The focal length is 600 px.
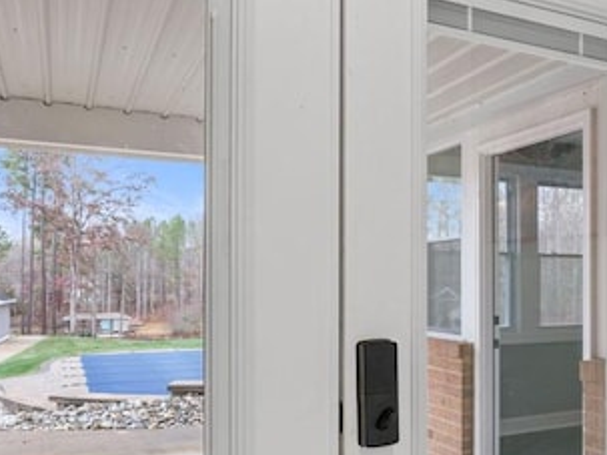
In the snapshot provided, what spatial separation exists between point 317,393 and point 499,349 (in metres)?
0.51

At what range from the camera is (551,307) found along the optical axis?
1.45 meters

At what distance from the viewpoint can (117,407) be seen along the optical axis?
1.13 metres

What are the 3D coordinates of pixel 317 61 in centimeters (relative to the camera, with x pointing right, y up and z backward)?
(3, 32, -122)

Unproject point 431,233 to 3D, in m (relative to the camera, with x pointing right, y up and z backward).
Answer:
(0.28, -0.02, -1.31)

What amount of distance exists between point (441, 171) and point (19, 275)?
2.84ft

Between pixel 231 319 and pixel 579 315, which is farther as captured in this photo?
pixel 579 315

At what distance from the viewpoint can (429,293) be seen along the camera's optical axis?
1.29 metres

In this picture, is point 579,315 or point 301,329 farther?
point 579,315

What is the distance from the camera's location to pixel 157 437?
3.65 feet

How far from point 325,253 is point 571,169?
0.72 metres

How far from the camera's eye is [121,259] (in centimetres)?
113

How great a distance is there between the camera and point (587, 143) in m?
1.50

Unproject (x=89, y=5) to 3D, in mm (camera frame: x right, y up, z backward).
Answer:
(-383, 395, -1175)

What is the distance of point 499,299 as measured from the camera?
140 cm

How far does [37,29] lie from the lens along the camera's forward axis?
1.14 metres

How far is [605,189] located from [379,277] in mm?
695

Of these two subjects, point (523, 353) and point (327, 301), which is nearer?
point (327, 301)

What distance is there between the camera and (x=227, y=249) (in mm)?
1138

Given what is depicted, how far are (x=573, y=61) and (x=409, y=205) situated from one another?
24.1 inches

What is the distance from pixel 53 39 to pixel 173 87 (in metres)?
0.21
